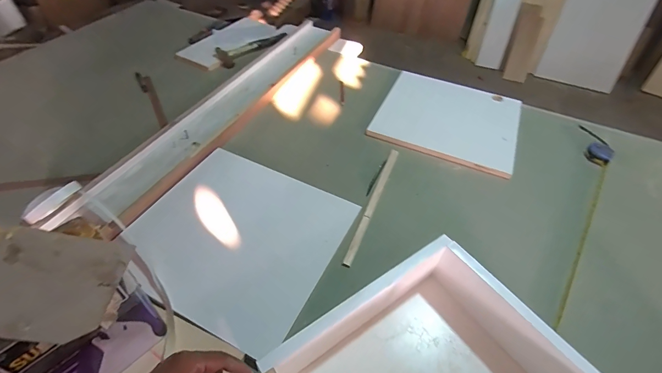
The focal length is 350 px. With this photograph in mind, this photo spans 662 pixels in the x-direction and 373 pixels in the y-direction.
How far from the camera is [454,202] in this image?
0.915 metres

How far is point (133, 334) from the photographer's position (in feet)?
1.791

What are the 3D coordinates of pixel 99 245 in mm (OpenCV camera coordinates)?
(-296, 76, 449)

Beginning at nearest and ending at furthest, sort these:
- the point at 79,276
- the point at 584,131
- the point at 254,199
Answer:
the point at 79,276 → the point at 254,199 → the point at 584,131

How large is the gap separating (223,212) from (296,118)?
412 mm

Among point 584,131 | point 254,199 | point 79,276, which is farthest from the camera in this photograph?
point 584,131

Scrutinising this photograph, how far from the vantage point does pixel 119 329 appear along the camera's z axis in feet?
1.689

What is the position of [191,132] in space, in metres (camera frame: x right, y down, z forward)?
(-0.392, -0.152, 0.985)

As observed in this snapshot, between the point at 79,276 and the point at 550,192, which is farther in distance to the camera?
the point at 550,192

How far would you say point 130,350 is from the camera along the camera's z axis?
1.833 feet

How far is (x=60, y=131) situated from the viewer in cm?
109.4

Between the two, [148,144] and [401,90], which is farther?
[401,90]

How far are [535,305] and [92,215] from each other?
1002 millimetres

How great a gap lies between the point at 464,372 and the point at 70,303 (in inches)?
23.36

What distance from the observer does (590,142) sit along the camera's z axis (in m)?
1.052

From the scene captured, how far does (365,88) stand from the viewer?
121.8 centimetres

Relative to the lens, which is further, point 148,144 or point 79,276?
point 148,144

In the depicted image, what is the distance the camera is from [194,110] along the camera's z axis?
102.9 cm

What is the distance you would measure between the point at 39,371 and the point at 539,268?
2.940 feet

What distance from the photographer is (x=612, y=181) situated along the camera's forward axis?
1.110 m

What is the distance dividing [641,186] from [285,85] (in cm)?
115.0

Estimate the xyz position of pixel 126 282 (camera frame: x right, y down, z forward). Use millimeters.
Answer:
(-284, 133, 487)

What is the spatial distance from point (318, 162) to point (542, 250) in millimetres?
589
